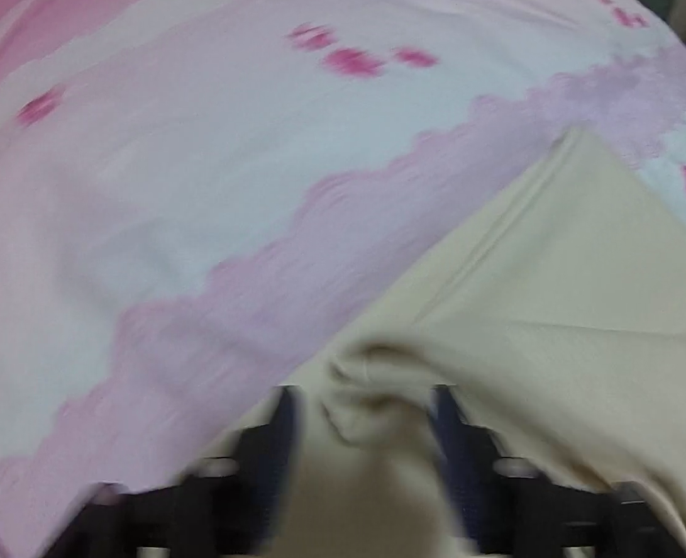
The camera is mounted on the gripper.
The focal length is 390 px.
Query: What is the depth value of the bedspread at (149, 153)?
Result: 230 millimeters
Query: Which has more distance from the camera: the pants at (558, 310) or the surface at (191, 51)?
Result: the surface at (191, 51)
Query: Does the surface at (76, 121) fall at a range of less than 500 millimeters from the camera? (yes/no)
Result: yes
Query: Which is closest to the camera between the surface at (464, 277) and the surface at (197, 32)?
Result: the surface at (464, 277)
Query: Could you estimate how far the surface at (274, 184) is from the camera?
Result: 230 millimeters
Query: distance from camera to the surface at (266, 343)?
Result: 200 millimeters
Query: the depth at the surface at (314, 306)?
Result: 208 millimeters
